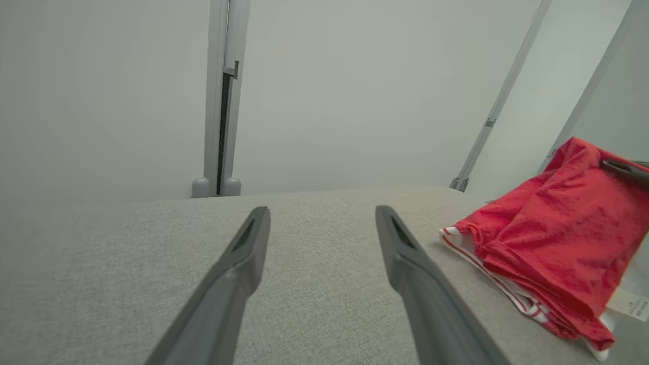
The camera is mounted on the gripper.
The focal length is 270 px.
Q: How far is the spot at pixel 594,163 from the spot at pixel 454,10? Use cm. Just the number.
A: 63.4
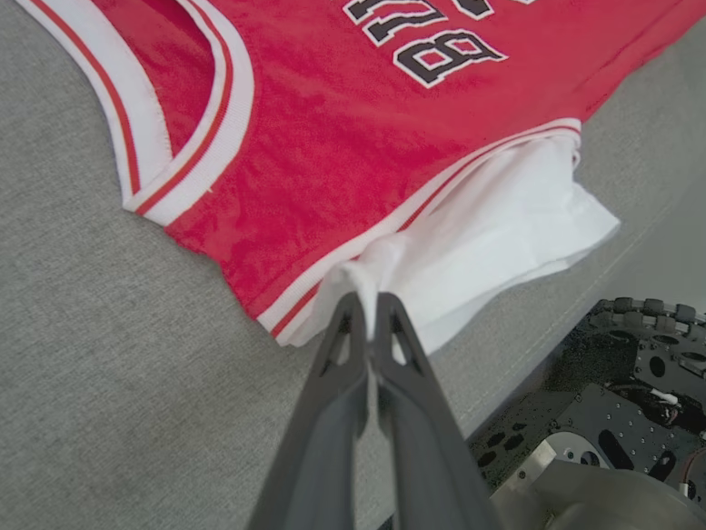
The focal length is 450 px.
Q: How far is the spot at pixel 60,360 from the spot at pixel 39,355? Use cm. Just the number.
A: 0.7
